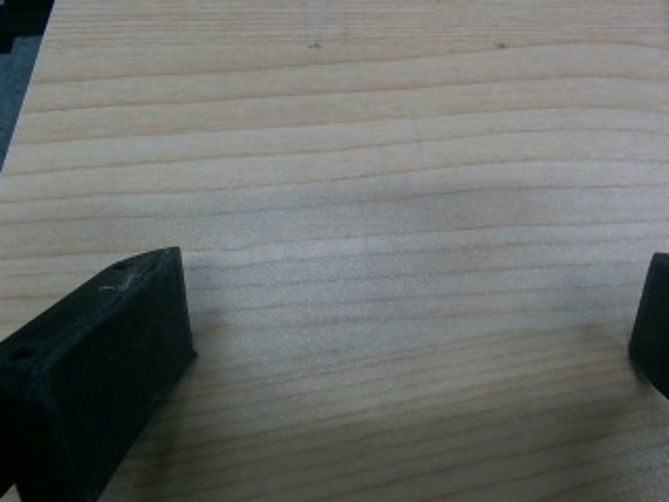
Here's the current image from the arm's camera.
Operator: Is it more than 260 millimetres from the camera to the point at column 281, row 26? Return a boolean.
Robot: False
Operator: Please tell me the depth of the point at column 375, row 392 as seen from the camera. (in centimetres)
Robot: 9.1 centimetres
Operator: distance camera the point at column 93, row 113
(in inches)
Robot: 4.9 inches
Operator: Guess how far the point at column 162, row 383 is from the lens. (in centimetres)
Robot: 7.6 centimetres
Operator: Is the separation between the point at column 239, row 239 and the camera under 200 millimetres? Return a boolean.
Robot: True
